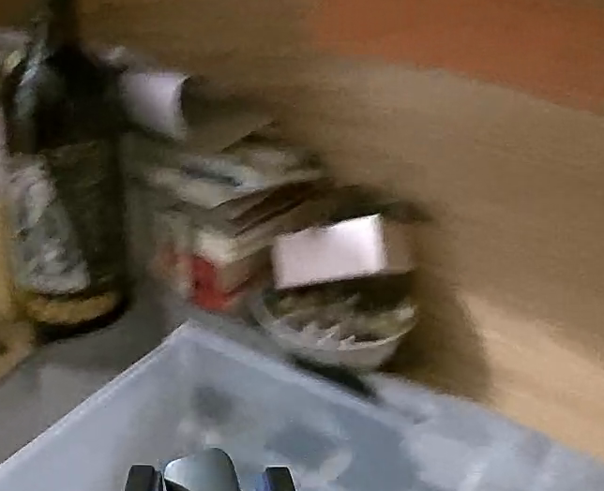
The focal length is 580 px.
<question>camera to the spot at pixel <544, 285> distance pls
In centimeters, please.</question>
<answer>36.6 centimeters</answer>
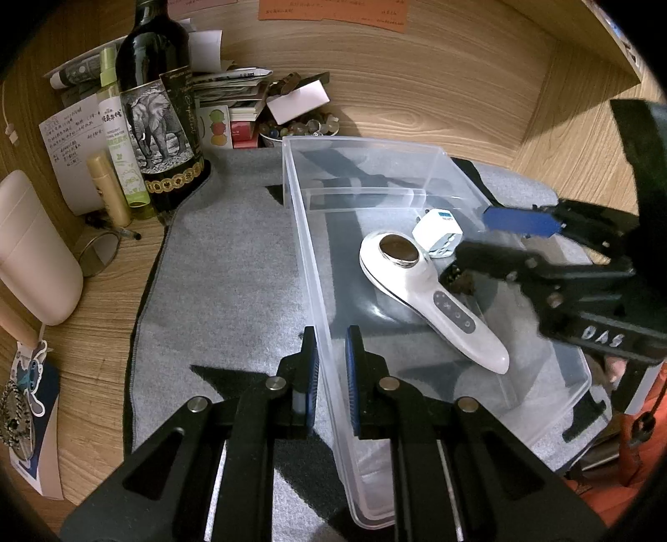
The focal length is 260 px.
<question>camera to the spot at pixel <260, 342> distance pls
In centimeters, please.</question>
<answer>16.7 centimeters</answer>
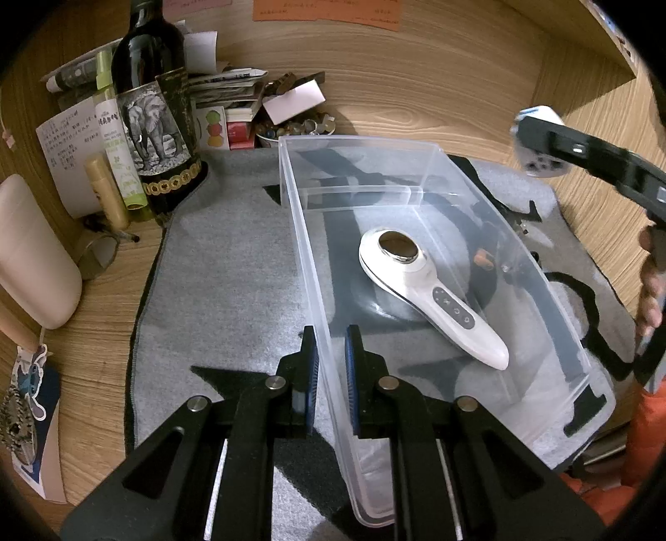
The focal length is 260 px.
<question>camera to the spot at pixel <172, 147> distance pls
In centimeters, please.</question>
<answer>17.4 centimeters</answer>
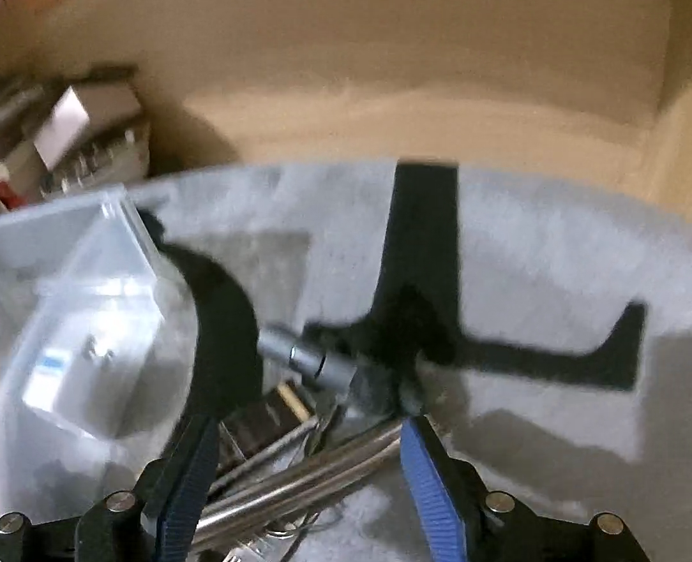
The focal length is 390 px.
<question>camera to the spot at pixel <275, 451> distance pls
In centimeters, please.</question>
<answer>13.9 centimeters</answer>
